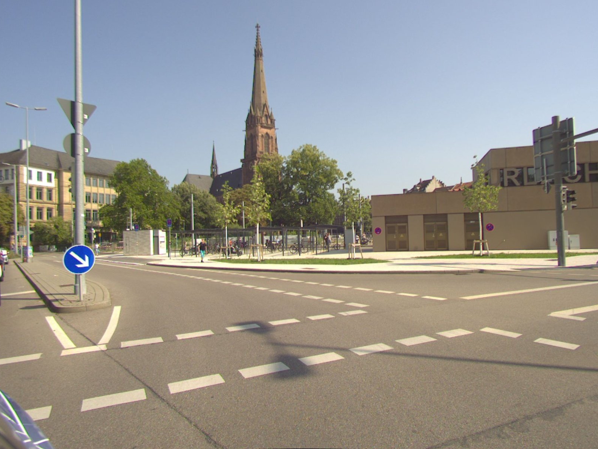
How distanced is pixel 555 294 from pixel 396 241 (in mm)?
22292

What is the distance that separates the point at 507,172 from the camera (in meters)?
27.8

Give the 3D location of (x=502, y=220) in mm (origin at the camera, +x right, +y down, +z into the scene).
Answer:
(15186, -307, 27546)

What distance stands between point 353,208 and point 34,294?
17.2 meters

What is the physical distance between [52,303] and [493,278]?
11.7 m

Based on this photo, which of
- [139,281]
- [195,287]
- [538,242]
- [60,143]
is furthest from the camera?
[538,242]

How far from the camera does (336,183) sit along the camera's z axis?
77048 millimetres

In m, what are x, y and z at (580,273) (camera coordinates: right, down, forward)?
(9.36, 1.59, 12.19)

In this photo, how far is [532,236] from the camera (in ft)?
88.5

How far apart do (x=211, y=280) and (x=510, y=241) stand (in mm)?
23706

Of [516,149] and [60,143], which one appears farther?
[516,149]

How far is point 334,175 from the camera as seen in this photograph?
250ft

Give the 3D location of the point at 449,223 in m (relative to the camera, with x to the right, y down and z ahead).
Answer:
(11.65, -0.11, 28.65)

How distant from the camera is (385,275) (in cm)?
1329

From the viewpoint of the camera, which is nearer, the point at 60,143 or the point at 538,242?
the point at 60,143

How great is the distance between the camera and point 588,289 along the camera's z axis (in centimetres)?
835

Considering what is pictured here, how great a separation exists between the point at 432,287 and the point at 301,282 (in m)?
3.94

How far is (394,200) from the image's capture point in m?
29.9

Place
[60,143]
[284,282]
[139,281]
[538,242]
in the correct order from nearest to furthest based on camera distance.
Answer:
[60,143]
[284,282]
[139,281]
[538,242]

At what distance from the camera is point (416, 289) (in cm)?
941

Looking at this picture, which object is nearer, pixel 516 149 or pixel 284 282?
pixel 284 282

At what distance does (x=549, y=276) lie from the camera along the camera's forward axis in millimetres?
11512

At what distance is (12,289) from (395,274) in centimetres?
1315
